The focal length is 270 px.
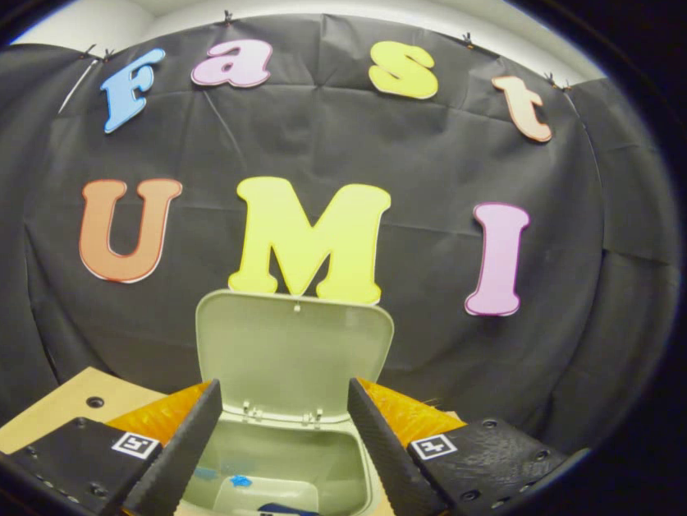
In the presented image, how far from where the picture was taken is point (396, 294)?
580 millimetres

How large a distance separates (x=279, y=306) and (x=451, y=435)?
178 millimetres

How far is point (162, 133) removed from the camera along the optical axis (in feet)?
1.591

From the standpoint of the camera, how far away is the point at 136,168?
18.77 inches

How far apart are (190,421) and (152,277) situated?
1.867 feet

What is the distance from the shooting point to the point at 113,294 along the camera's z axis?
1.524 feet

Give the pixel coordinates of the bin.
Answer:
(286,457)

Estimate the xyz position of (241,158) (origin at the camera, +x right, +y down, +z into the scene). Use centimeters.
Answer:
(-22.3, -26.4, 53.7)

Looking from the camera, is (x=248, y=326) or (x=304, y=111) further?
(x=304, y=111)

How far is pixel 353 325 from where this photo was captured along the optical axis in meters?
0.230

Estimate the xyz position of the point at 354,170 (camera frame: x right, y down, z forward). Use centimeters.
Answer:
(3.1, -22.1, 56.5)

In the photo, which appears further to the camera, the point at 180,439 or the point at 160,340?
the point at 160,340

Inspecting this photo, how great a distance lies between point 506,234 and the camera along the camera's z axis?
21.58 inches

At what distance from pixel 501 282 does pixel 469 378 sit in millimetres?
313

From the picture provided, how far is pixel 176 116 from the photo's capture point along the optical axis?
1.598ft

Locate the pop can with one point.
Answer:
(278, 509)

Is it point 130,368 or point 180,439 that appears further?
point 130,368

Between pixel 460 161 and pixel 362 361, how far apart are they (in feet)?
1.860

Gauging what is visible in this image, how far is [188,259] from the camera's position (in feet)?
1.710
